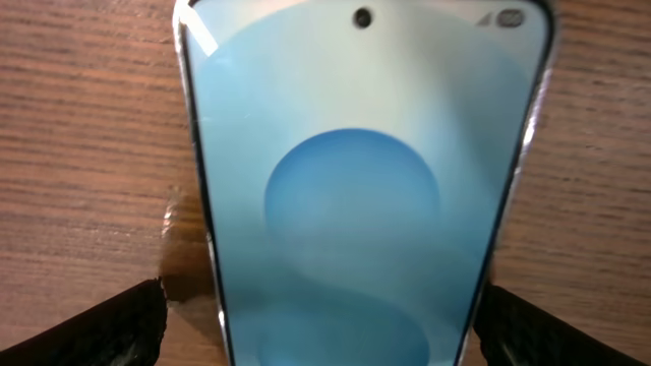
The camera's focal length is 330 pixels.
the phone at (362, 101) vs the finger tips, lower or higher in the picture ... higher
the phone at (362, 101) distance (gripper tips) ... 5.9 centimeters
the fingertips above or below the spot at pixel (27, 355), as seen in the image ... above
